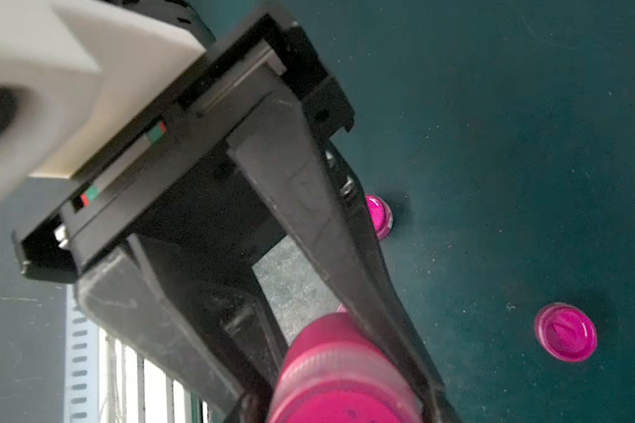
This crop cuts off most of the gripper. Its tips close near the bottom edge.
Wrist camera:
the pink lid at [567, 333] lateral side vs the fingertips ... right
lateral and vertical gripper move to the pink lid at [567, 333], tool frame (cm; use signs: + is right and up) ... [15.3, -11.7]
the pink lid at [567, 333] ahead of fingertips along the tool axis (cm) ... 14.0
